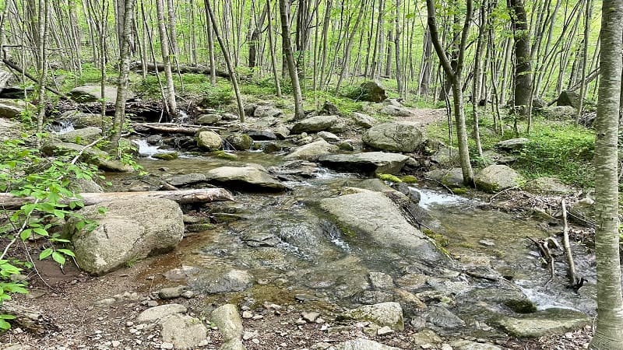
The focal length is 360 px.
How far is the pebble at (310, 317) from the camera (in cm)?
360.5
